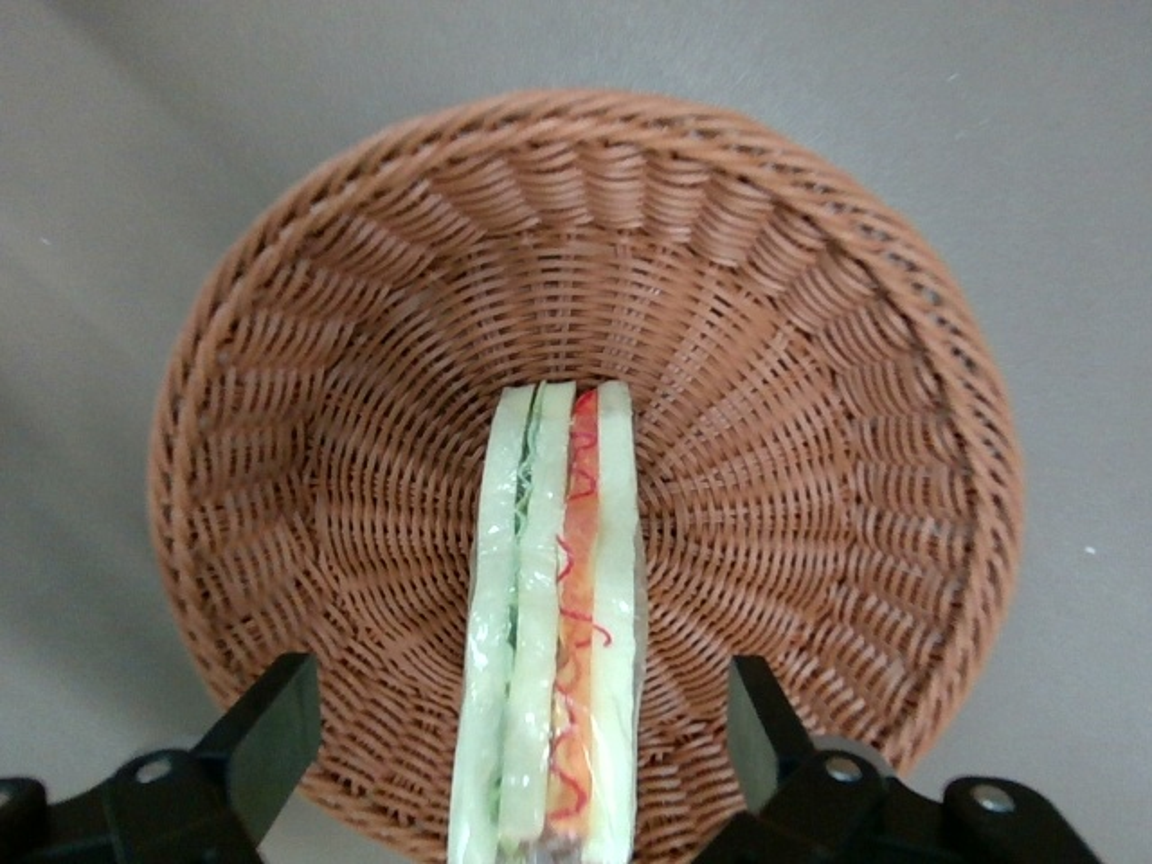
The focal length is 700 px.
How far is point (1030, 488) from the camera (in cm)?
27.8
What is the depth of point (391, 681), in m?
0.299
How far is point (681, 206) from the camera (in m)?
0.223
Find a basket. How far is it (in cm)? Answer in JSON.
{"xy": [522, 238], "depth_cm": 24.7}
